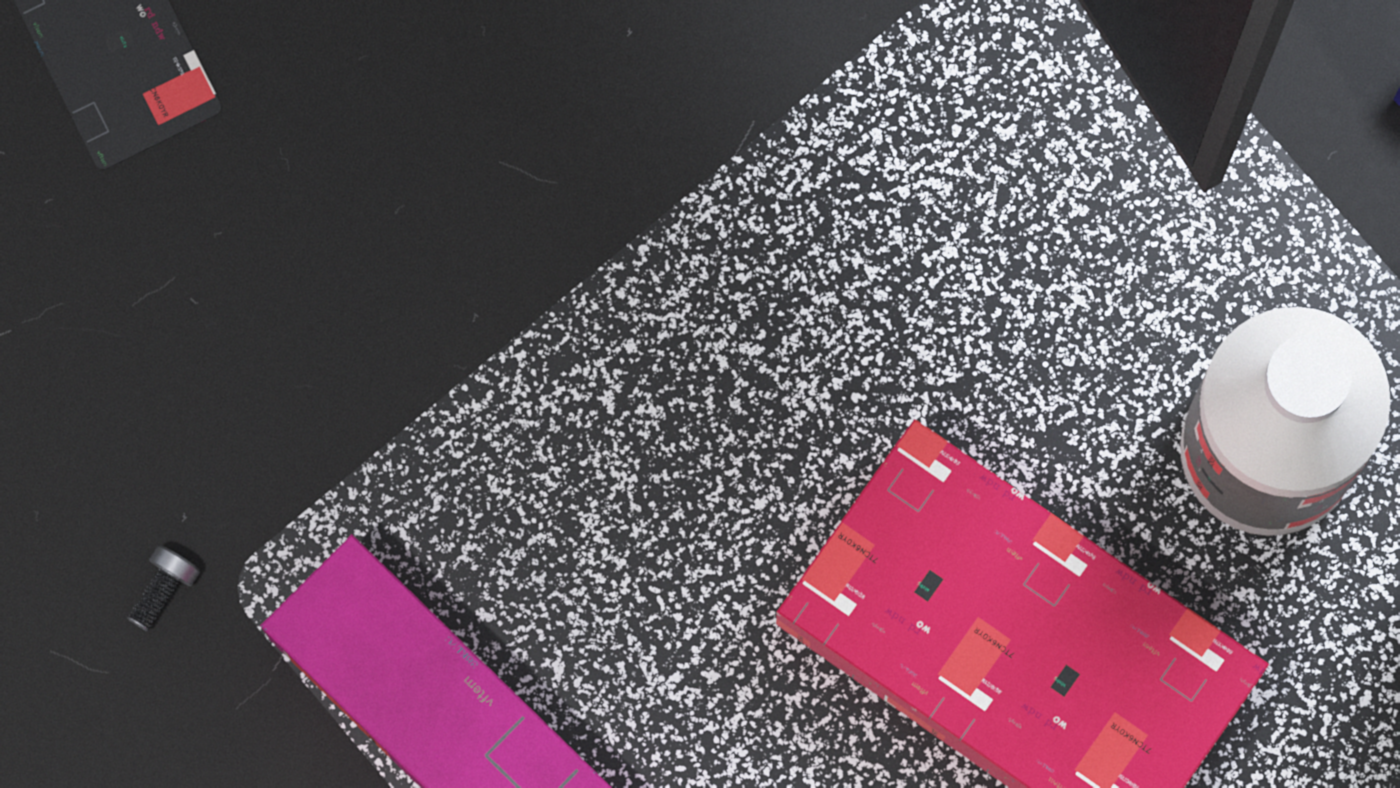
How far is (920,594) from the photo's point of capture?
2.017m

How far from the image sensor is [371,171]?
82.12 inches

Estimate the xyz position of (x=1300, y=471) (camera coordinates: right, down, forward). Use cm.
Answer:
(21.8, 2.8, 194.5)

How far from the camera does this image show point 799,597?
2017 millimetres

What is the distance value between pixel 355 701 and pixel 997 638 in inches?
9.53

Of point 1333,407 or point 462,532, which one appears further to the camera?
point 462,532

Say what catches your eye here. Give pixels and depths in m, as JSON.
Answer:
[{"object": "bottle", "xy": [1284, 420], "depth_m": 1.928}, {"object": "bolt", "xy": [162, 584], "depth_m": 2.044}]

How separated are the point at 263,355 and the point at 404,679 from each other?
14.8cm

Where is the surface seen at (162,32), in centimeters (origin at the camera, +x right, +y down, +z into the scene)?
(-21.0, -14.1, 209.6)

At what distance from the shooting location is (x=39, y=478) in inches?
81.31

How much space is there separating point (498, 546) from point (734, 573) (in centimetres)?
9.1

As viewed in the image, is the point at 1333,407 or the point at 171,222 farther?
the point at 171,222

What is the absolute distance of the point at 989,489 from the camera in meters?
2.024

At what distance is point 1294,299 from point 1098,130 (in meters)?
0.101

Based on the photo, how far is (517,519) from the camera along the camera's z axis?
2060 millimetres

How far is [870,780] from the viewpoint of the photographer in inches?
80.36

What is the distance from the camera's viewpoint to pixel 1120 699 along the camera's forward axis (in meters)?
2.009
